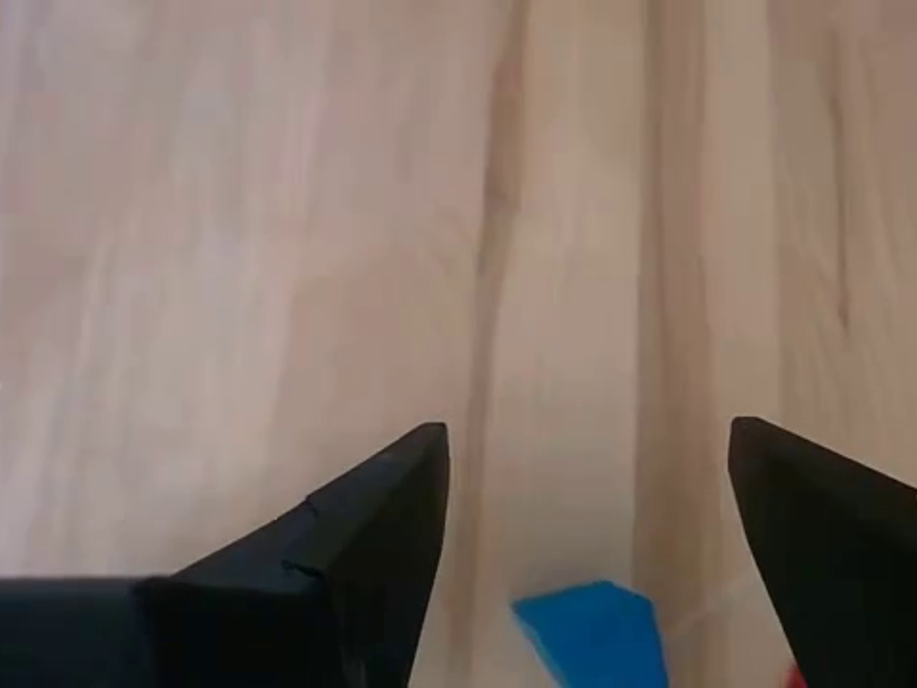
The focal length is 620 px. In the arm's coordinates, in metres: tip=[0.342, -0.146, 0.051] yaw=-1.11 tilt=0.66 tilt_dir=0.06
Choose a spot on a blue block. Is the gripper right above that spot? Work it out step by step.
Blue block: pixel (591, 622)
Where the gripper would land: (507, 475)
Offset right in the picture ≈ 0.014 m
Offset up in the picture ≈ -0.033 m
Picture right, in the arm's axes = (cos(yaw), sin(yaw)) = (cos(-1.11), sin(-1.11)) = (0.445, -0.896)
Picture up, in the arm's axes = (-sin(yaw), cos(yaw)) = (0.896, 0.445)
Move = offset right × picture right + offset up × picture up = 0.014 × (0.445, -0.896) + (-0.033) × (0.896, 0.445) = (-0.023, -0.027) m
Goal = tip + move = (0.342, -0.146) + (-0.023, -0.027) = (0.319, -0.173) m
Distance to move = √((-0.023)² + (-0.027)²) = 0.035 m
Lined up (within 0.02 m)? 0.035 ≥ 0.02, so no
